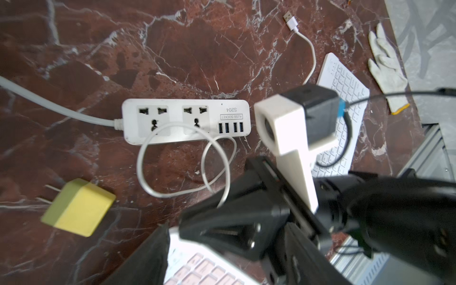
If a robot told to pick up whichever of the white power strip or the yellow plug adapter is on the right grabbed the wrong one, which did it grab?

the yellow plug adapter

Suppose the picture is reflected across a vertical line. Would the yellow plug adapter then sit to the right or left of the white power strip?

right

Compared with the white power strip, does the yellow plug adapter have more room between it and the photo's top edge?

yes

